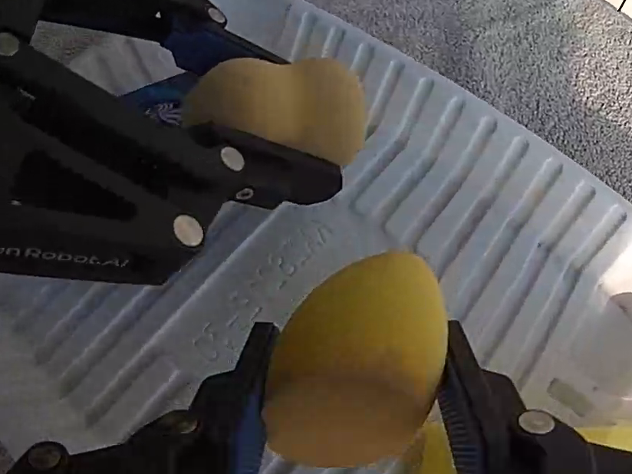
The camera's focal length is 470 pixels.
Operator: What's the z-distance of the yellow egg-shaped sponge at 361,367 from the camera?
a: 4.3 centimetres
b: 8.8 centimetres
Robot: b
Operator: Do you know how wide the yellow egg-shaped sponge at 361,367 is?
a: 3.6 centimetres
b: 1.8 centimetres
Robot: a
